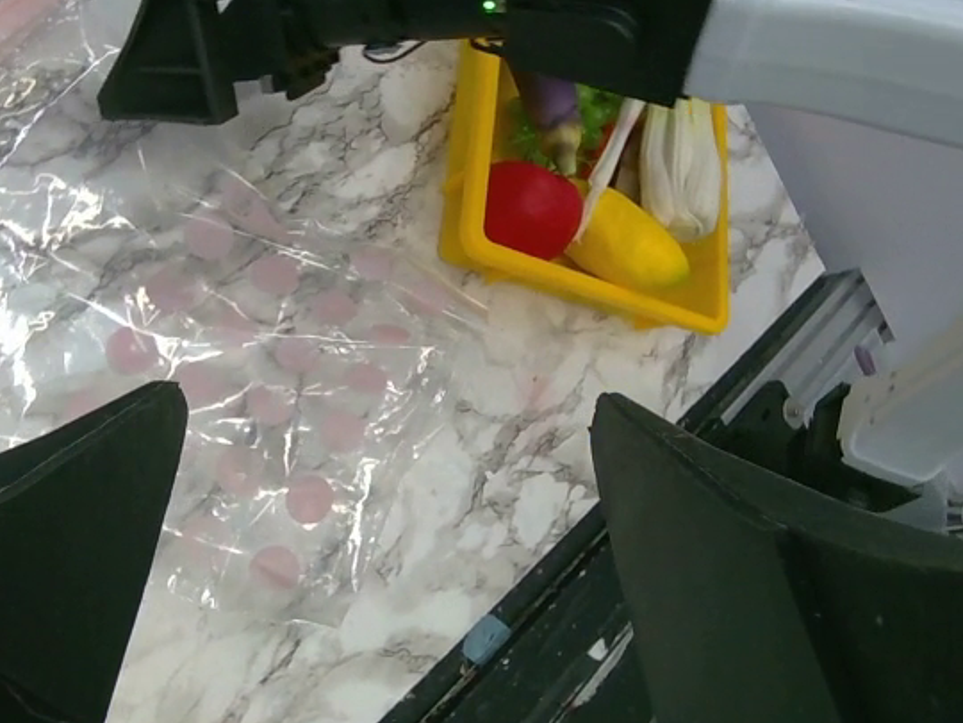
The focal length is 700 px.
camera-to-purple eggplant distance (m):
0.480
depth to the red tomato at (535, 207) (m):
0.449
width of the red tomato at (535, 207) (m):
0.064
